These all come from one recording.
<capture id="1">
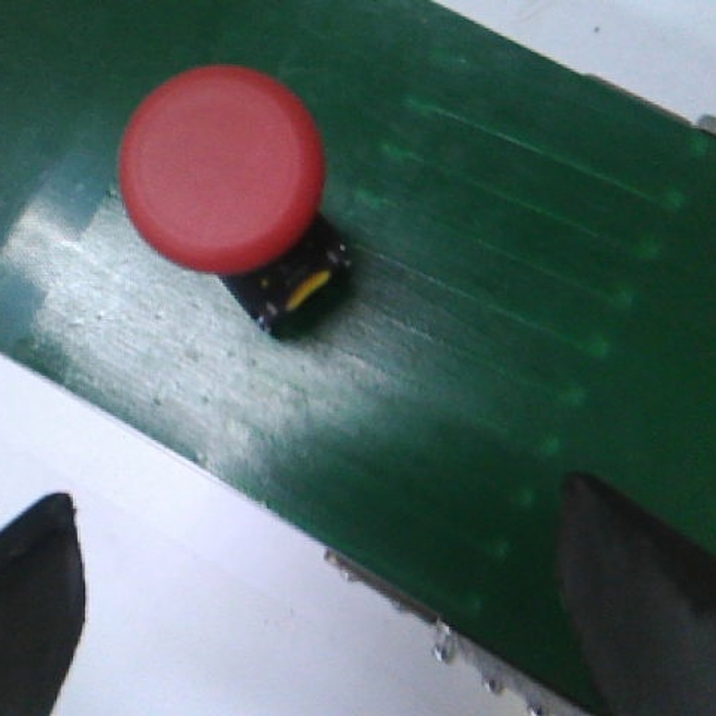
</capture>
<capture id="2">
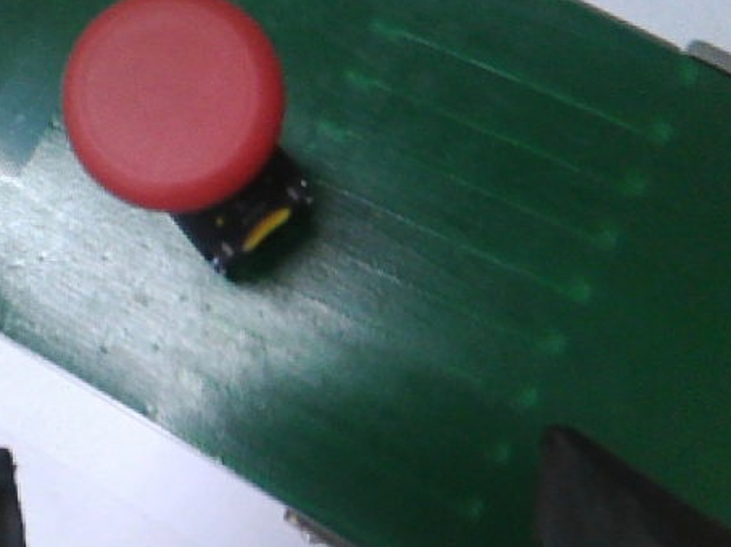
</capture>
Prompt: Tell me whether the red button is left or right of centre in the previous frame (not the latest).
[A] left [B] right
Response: [A]

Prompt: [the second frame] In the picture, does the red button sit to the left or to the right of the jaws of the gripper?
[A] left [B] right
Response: [A]

